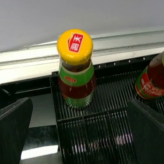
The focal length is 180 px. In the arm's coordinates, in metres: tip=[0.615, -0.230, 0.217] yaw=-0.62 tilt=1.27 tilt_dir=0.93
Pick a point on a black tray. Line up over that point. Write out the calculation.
Black tray: pixel (93, 154)
Going straight down, the gripper lands at: (77, 130)
Offset right in the image ≈ 0.028 m
Offset up in the image ≈ -0.039 m
Image right, in the arm's axes = (cos(yaw), sin(yaw)) = (cos(-0.62), sin(-0.62)) = (0.814, -0.581)
Image up, in the arm's axes = (-sin(yaw), cos(yaw)) = (0.581, 0.814)
Move = offset right × image right + offset up × image up = 0.028 × (0.814, -0.581) + (-0.039) × (0.581, 0.814) = (0.000, -0.048) m
New position = tip + move = (0.615, -0.230) + (0.000, -0.048) = (0.615, -0.278) m
Distance to move = √(0.000² + (-0.048)²) = 0.048 m
Lined up before the move (within 0.02 m)? 0.048 ≥ 0.02, so no
